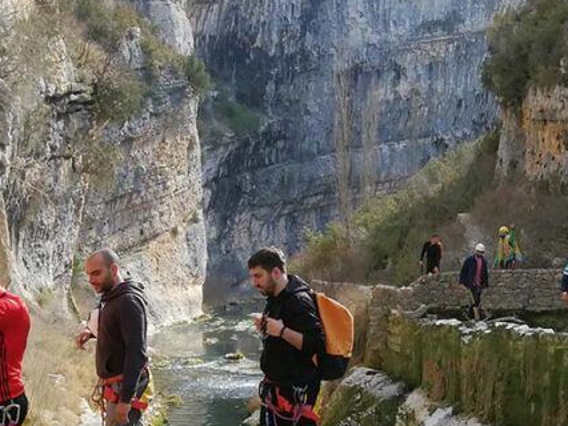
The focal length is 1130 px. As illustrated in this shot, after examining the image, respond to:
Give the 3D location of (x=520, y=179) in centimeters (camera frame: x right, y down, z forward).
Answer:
(719, -103, 3391)

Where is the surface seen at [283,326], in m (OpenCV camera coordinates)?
(0.00, 0.70, 6.88)

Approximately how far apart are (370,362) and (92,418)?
5455mm

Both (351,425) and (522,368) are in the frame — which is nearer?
(522,368)

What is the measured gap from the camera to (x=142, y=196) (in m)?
54.1

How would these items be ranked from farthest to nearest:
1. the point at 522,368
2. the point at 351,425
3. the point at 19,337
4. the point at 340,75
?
the point at 340,75, the point at 351,425, the point at 522,368, the point at 19,337

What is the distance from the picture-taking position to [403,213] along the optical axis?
126ft

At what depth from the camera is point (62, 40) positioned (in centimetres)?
2751

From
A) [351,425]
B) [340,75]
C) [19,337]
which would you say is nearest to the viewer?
[19,337]

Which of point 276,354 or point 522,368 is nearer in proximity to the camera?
point 276,354

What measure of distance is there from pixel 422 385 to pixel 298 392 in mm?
12211

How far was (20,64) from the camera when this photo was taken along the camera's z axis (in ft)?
66.4

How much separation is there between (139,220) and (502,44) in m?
23.8

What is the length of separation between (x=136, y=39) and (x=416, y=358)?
35.0 metres

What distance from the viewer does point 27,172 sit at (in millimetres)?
27035

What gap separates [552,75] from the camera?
3239cm

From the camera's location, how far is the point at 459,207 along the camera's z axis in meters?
36.3

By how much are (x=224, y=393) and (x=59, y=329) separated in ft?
16.0

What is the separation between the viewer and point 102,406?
690cm

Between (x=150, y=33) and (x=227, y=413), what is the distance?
34095 millimetres

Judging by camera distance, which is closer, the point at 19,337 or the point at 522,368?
the point at 19,337

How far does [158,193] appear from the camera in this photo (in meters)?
55.4

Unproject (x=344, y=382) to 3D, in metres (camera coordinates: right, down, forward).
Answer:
(1.17, 3.26, 21.41)
